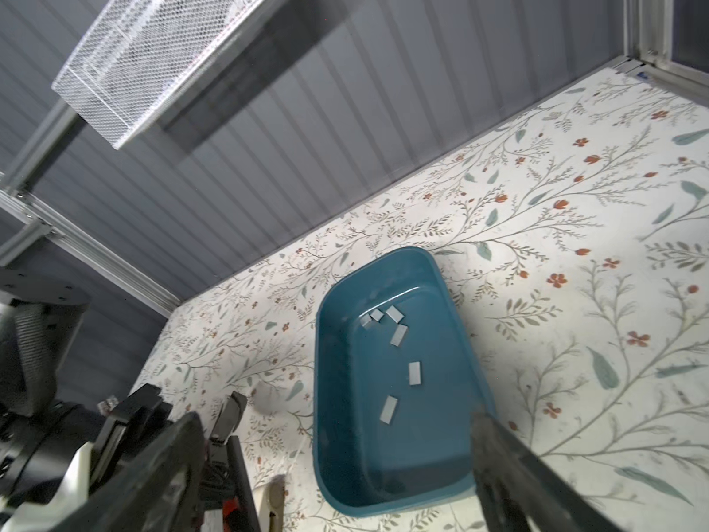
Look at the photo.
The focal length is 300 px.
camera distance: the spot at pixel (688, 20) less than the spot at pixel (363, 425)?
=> No
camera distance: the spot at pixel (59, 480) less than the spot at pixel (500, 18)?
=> Yes
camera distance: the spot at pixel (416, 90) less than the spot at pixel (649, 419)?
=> No
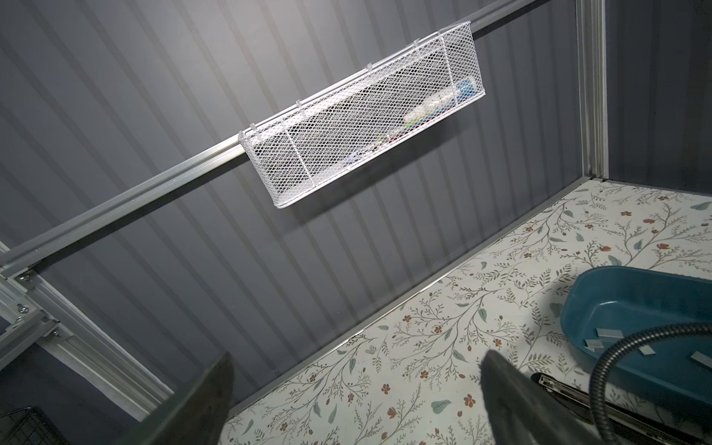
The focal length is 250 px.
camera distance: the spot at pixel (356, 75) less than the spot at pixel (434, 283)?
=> Yes
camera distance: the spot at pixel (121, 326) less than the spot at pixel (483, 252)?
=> Yes
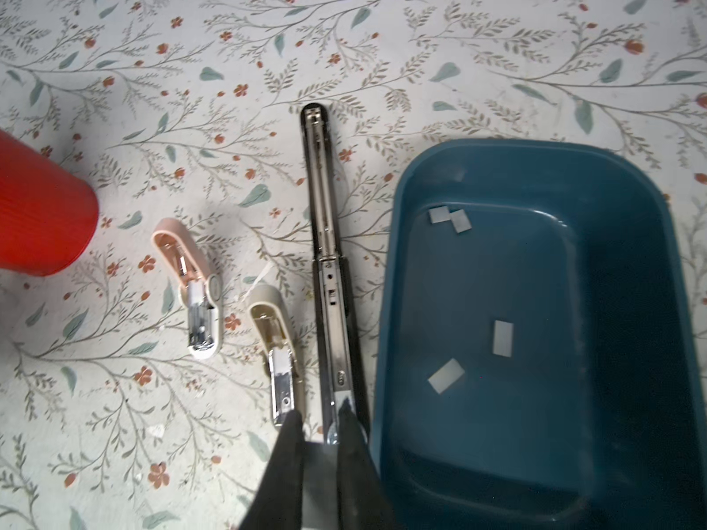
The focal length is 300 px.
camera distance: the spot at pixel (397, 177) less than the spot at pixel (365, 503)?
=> No
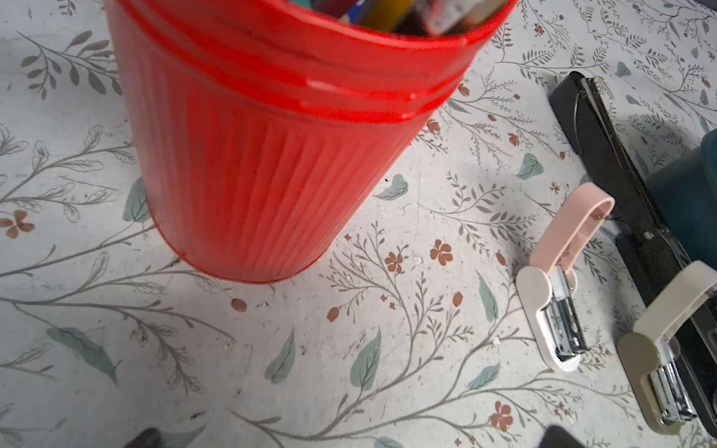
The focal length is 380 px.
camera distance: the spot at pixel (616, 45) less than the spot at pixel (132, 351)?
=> No
